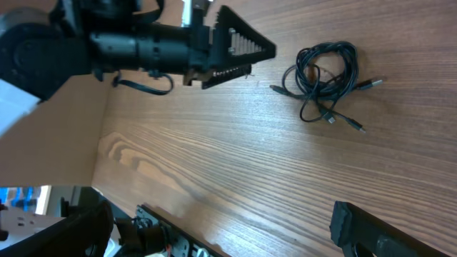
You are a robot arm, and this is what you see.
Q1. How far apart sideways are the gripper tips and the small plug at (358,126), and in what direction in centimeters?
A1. It's 17.1 cm to the right.

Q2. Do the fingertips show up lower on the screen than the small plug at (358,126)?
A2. Yes.

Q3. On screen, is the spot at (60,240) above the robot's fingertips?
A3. No.

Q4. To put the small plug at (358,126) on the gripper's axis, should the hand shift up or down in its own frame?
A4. You'd move down.

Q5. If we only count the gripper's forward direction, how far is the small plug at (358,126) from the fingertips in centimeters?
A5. About 20.5 cm, forward only.

